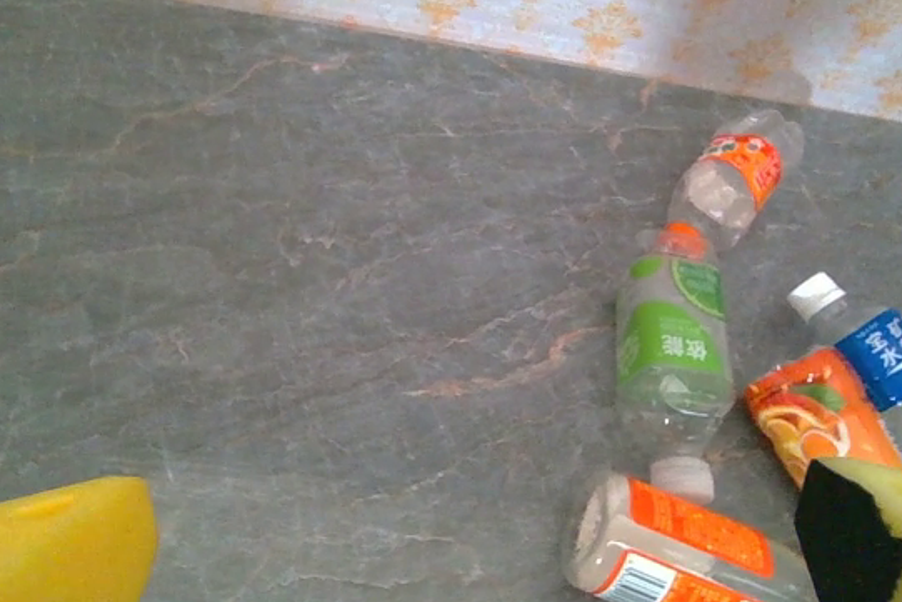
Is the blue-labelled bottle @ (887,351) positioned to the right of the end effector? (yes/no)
Yes
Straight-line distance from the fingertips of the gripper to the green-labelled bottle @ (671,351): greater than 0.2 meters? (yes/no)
Yes
